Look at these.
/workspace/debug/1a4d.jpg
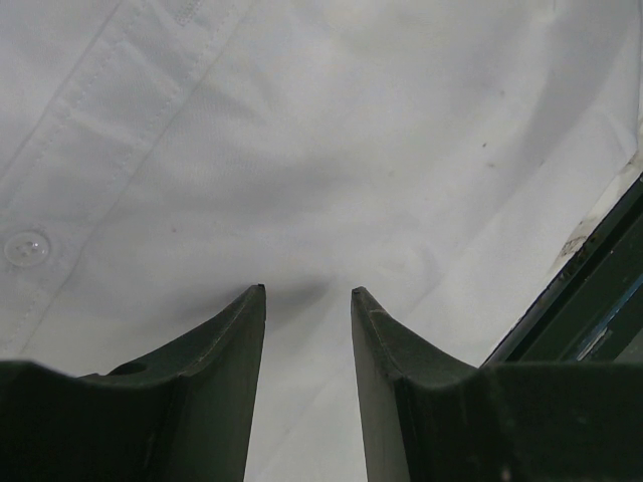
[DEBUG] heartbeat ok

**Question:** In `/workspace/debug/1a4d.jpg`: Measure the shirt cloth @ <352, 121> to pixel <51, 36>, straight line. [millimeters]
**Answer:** Around 94 millimeters

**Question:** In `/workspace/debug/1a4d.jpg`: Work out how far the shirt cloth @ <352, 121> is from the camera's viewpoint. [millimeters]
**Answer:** Around 147 millimeters

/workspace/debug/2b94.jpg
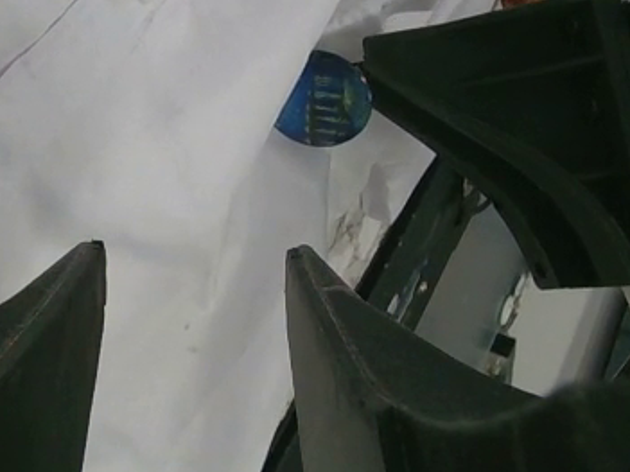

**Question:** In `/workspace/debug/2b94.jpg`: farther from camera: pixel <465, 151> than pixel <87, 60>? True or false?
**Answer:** True

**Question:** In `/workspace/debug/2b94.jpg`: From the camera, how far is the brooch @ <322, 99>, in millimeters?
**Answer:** Around 270 millimeters

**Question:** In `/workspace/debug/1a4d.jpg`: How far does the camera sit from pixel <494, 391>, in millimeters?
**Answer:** Around 33 millimeters

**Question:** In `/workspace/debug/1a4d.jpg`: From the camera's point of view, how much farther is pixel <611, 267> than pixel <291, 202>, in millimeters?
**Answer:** Around 140 millimeters

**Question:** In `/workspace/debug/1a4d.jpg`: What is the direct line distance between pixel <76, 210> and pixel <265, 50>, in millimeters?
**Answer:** Around 79 millimeters

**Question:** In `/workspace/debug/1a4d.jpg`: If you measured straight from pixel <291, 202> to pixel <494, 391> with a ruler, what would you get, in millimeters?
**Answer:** Around 124 millimeters

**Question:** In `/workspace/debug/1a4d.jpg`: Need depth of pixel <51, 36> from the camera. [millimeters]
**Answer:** Around 105 millimeters

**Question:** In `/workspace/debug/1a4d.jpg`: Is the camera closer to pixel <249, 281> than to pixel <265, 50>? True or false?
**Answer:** False

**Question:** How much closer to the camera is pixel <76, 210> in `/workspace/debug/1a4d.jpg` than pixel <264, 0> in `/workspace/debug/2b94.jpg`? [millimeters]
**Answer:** 104 millimeters

